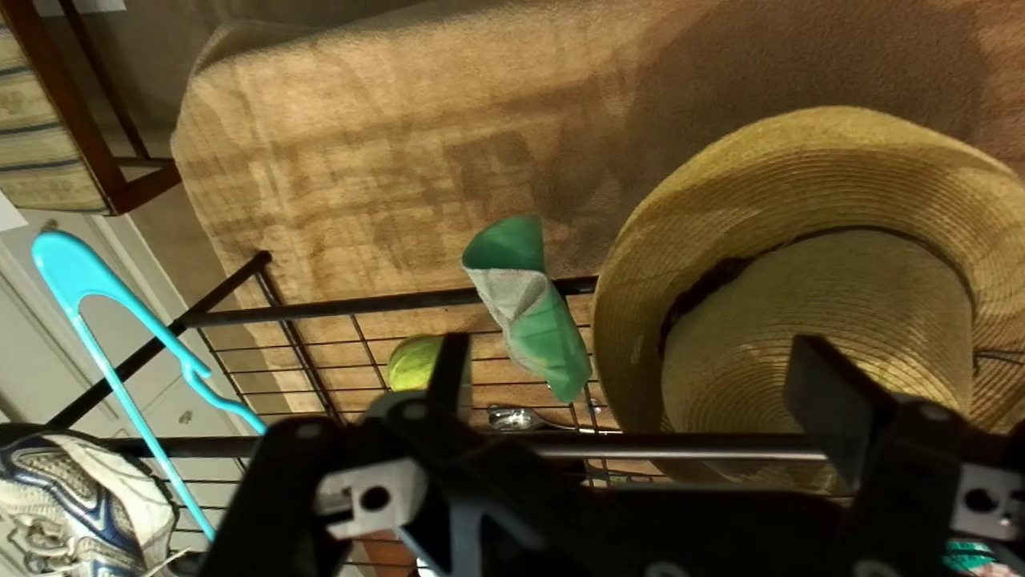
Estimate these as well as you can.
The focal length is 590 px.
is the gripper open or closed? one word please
open
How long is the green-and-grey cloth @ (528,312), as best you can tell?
156 mm, roughly.
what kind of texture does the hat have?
woven straw
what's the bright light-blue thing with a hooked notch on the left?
a clothes hanger
